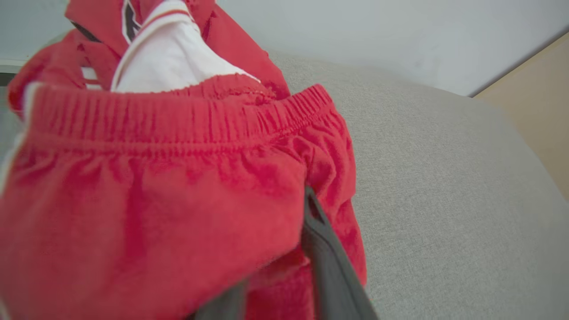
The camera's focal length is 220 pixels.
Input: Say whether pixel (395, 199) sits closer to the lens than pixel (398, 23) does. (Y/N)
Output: Y
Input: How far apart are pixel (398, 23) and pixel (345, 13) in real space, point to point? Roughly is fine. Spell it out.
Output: fourteen centimetres
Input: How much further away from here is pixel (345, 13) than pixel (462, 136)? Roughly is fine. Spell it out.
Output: thirteen centimetres
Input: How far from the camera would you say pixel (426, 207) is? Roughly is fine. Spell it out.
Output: twenty-two centimetres
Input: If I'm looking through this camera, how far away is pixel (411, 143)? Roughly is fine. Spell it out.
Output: twenty-six centimetres
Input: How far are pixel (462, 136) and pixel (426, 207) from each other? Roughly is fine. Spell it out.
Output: nineteen centimetres
